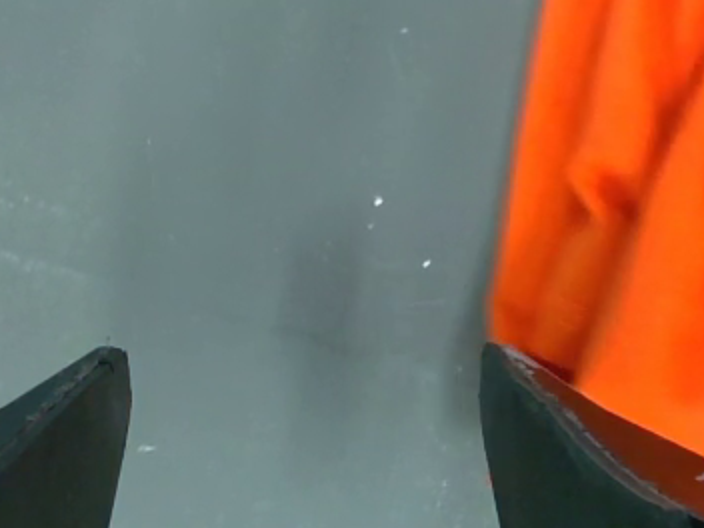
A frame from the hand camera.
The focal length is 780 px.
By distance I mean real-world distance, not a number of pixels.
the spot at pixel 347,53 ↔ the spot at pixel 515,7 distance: 2 inches
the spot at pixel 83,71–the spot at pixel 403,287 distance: 4 inches
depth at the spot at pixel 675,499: 3 inches
